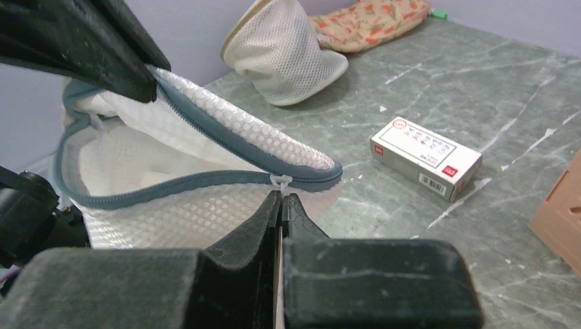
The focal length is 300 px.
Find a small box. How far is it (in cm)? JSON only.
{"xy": [426, 157], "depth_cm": 33.5}
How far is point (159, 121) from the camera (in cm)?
12.7
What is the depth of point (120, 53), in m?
0.100
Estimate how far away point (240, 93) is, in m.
0.576
